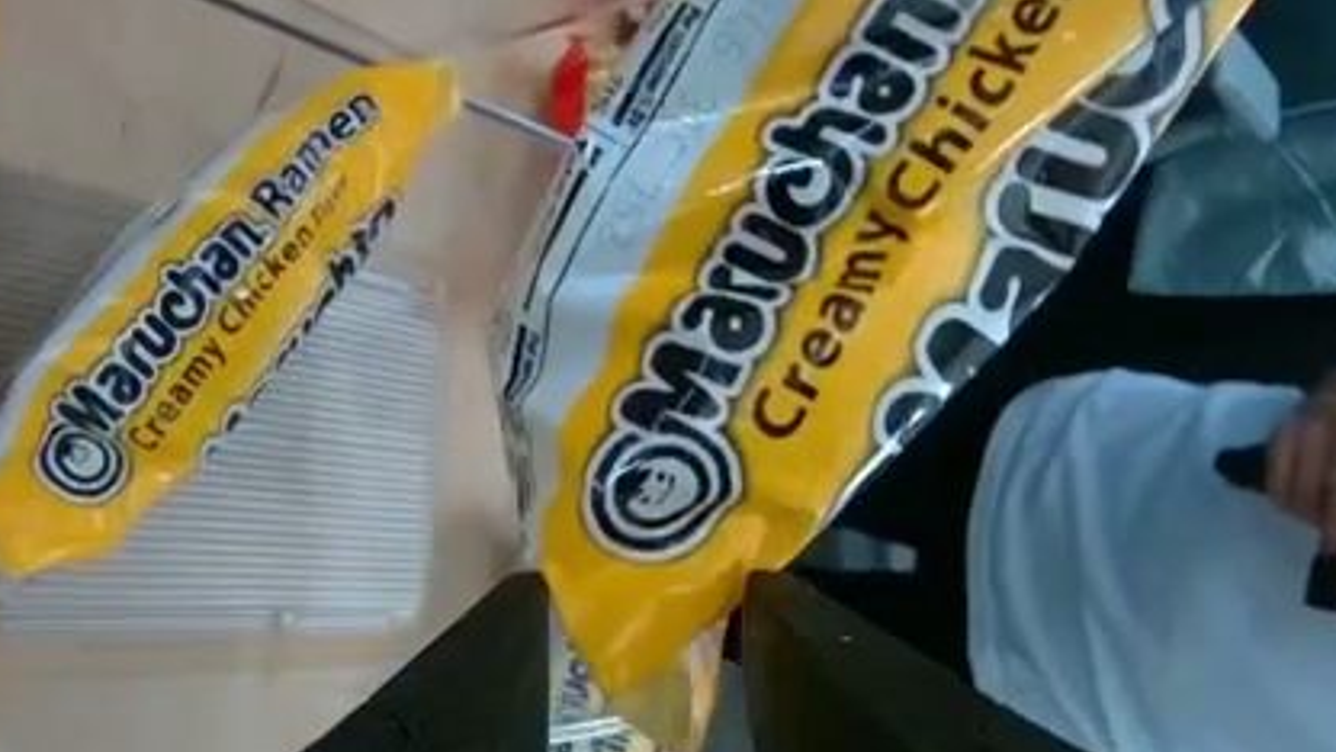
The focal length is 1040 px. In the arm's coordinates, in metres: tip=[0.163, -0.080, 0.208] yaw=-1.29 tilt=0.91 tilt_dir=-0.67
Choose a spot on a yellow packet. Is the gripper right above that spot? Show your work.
Yellow packet: at (226, 274)
Spot straight below the gripper: (641, 609)
Gap right in the image ~ 0.011 m (measured parallel to the ground, though from here the point appears left of the landing spot)
Gap up in the image ~ 0.060 m
Image right, in the arm's axes = (cos(yaw), sin(yaw)) = (cos(-1.29), sin(-1.29)) = (0.277, -0.961)
Image up, in the arm's axes = (-sin(yaw), cos(yaw)) = (0.961, 0.277)
Move = gap right * image right + gap up * image up = 0.011 * (0.277, -0.961) + 0.060 * (0.961, 0.277) = (0.061, 0.006) m
New position = tip + move = (0.163, -0.080) + (0.061, 0.006) = (0.224, -0.074) m
Length of the move = sqrt(0.061**2 + 0.006**2) = 0.061 m
Lined up (within 0.02 m)? 0.061 >= 0.02, so no
